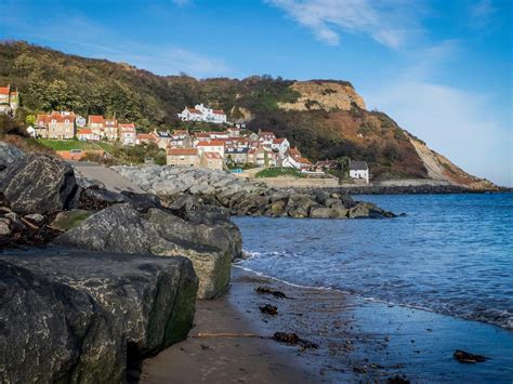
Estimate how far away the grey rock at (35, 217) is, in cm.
935.9
